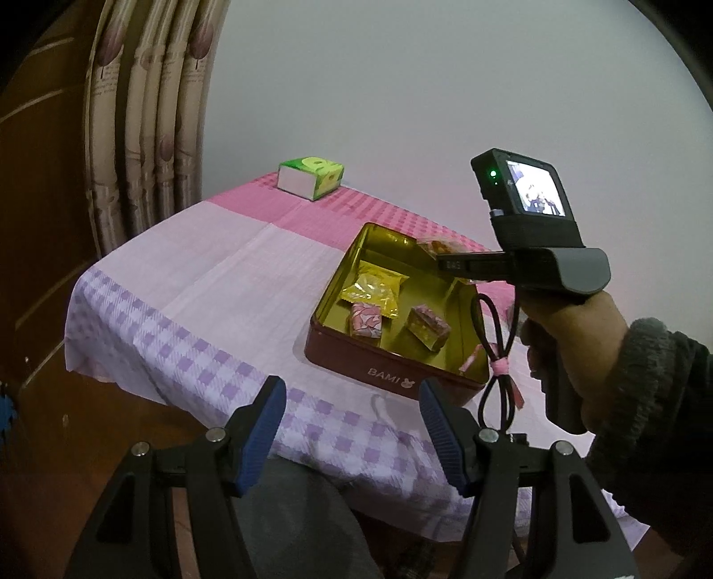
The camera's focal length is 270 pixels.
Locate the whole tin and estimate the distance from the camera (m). (392, 312), 0.322 metres
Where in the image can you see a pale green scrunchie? I don't see any pale green scrunchie in this image.
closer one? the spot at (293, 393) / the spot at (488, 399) The spot at (293, 393).
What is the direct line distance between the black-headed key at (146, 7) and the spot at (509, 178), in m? I'd need a view that shows the black-headed key, and this one doesn't.
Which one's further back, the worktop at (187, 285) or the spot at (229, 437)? The worktop at (187, 285).
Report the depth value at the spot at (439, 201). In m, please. ~0.599 metres.
